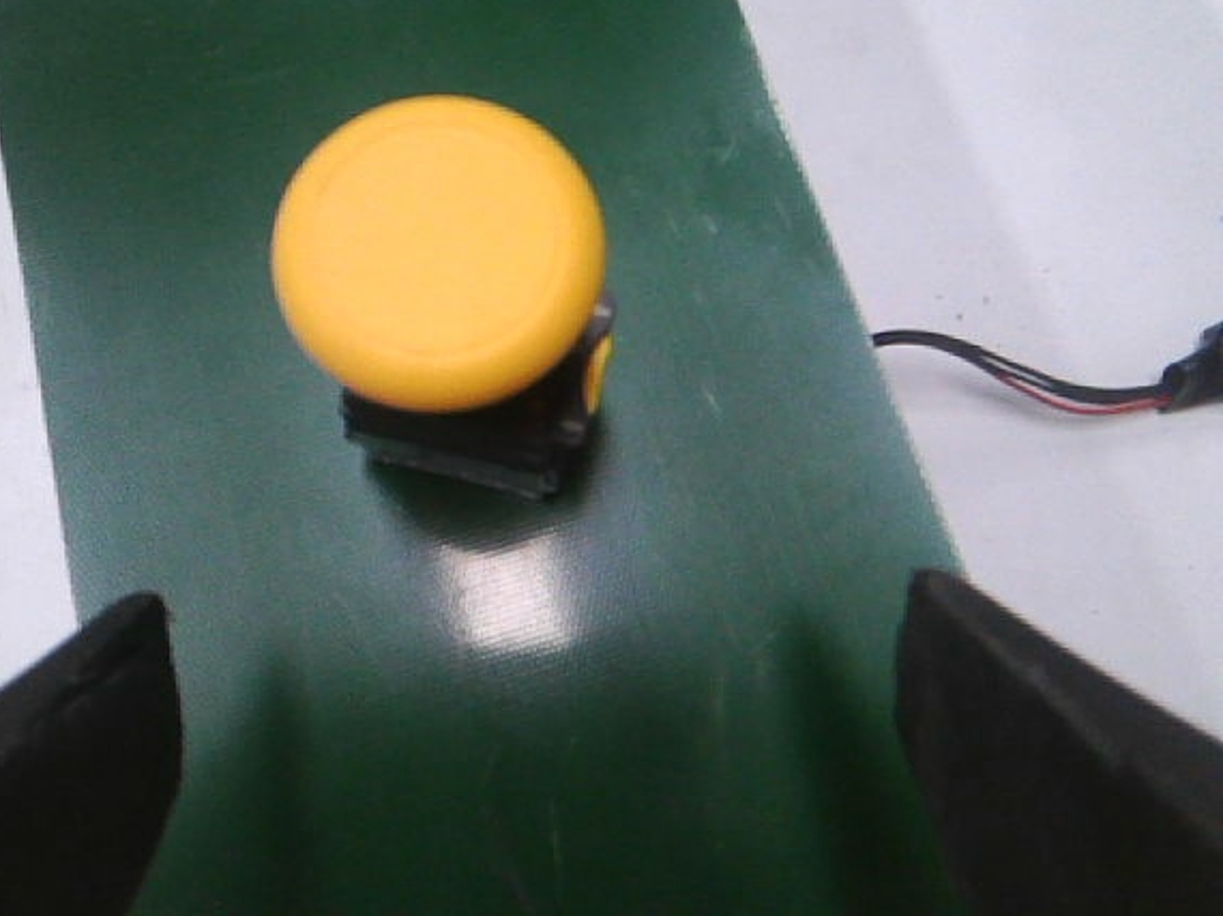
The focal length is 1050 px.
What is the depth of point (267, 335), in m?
0.194
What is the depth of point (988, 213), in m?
0.277
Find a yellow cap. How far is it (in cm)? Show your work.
Position in the image: (438, 228)
Endpoints: (273, 254), (603, 254)
Size in the image = 603 − 273 = 330 px
True size ≈ 3.8 cm
Distance = focal length × true size / size in the image = 1050 × 3.8 / 330 = 12.1 cm
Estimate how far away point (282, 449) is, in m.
0.188
